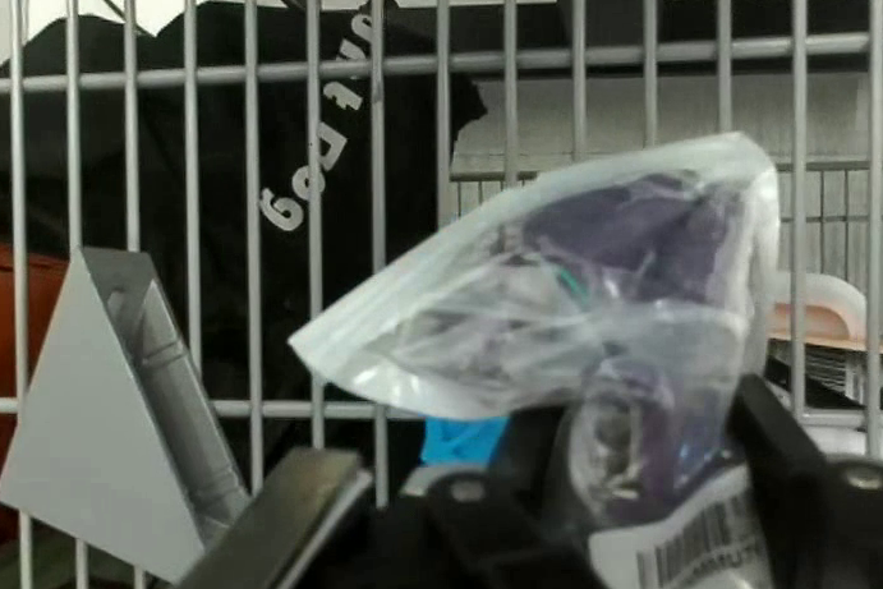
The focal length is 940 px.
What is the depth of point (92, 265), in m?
0.260
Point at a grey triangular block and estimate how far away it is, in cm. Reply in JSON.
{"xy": [118, 474], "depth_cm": 26.0}
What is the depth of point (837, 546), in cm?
10.6
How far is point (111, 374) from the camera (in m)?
0.260
